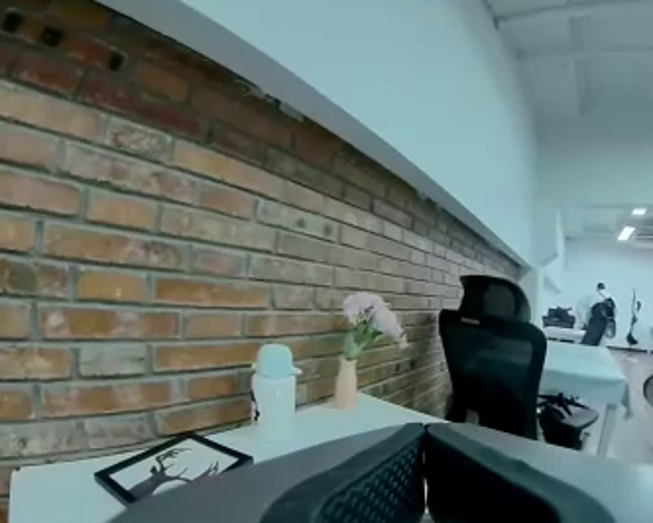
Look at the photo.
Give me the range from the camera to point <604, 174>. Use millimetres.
1883 millimetres
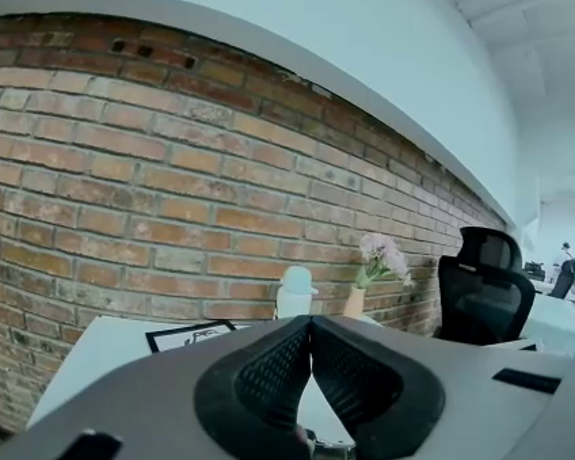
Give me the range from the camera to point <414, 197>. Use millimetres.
747 millimetres
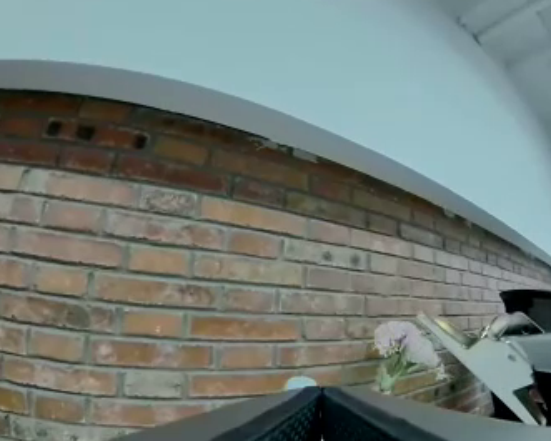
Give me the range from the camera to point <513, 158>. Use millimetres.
947 millimetres
